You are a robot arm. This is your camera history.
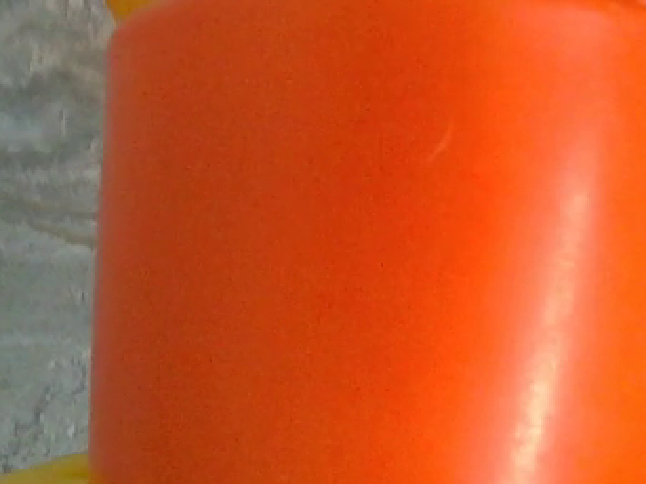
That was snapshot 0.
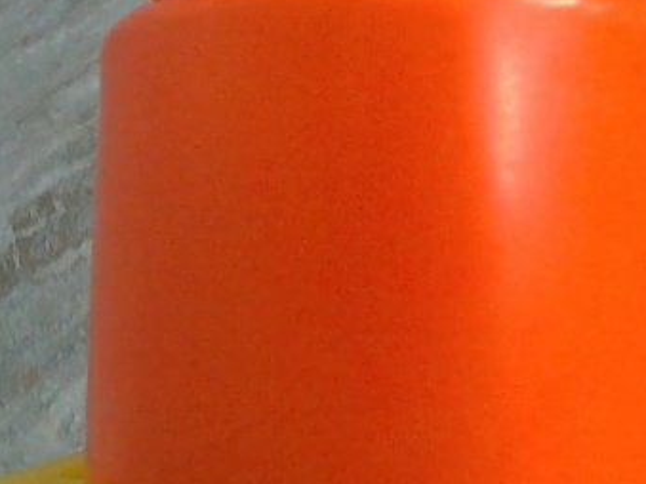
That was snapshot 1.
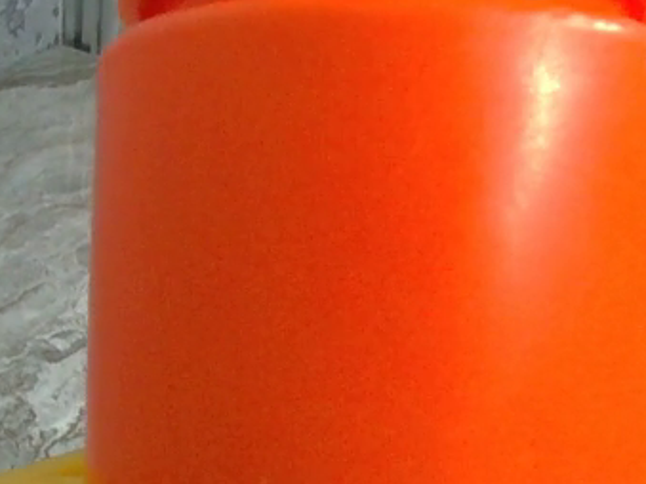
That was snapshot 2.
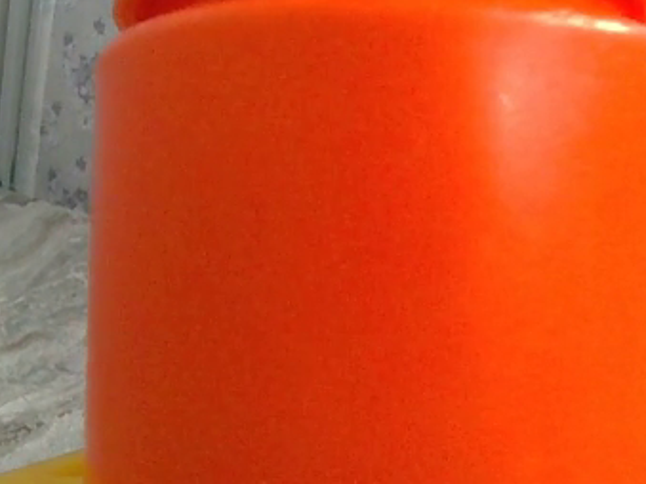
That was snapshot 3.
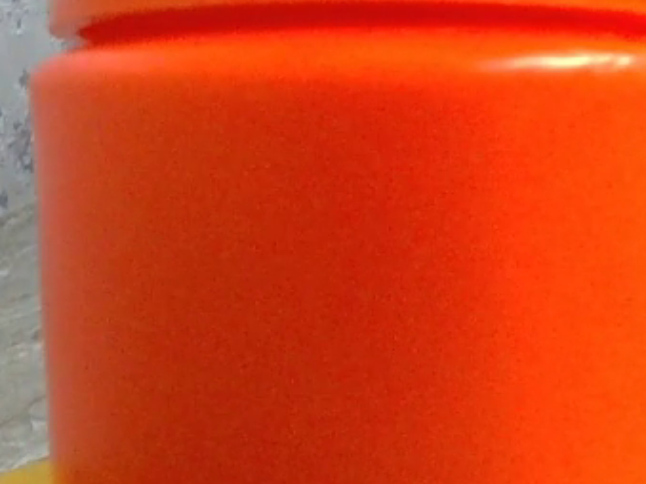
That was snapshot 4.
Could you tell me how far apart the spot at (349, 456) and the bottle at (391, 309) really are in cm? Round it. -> 1
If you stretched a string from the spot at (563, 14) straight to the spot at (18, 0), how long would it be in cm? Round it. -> 56
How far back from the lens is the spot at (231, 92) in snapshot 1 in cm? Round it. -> 5
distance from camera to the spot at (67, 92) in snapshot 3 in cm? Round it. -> 69
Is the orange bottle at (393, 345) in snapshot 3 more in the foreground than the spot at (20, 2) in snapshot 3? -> Yes.
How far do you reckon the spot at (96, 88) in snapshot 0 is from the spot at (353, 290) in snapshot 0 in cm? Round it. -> 15
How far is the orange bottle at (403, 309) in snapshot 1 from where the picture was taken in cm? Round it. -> 5
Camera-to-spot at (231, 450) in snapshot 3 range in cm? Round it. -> 5
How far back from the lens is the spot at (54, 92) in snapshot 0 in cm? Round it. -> 19
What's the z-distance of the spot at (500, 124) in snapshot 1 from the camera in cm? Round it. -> 5
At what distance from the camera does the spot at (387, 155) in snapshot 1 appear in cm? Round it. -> 5
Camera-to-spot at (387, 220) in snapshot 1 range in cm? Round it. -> 5
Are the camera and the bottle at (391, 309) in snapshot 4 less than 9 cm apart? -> Yes.
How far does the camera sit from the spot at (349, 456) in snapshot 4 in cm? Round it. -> 5
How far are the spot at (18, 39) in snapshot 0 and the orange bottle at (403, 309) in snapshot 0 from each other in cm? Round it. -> 17
